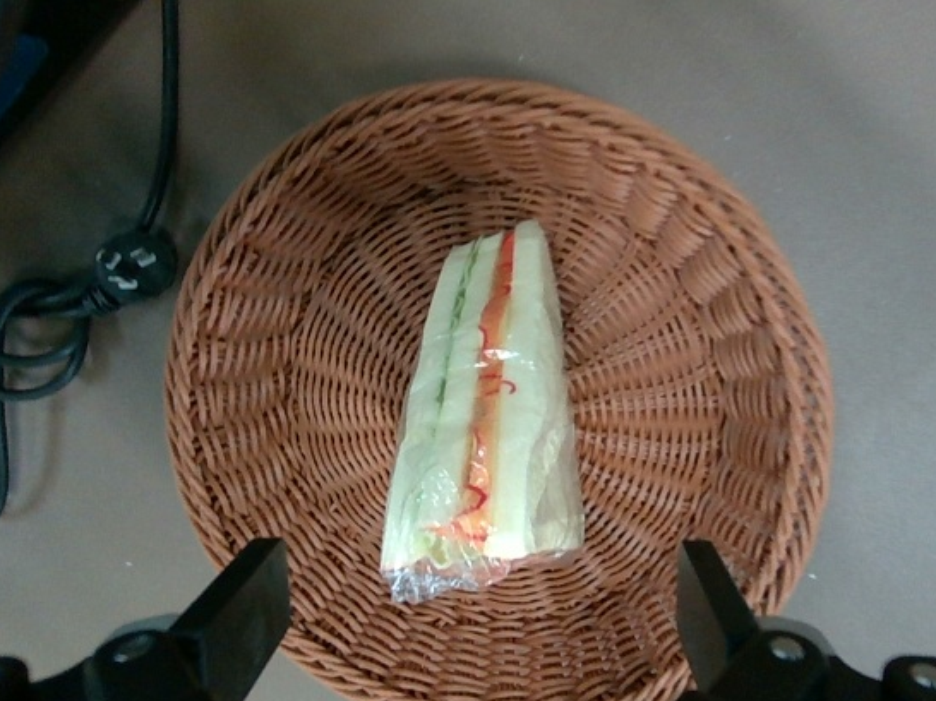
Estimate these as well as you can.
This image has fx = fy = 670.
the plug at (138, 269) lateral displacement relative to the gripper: 18.9cm left.
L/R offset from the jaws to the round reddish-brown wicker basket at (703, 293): 8.5cm right.
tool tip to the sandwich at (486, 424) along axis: 6.8cm.
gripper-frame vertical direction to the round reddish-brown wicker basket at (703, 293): Up.
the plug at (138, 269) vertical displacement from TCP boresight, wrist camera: 5.7cm up.
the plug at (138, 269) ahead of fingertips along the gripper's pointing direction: 18.3cm.
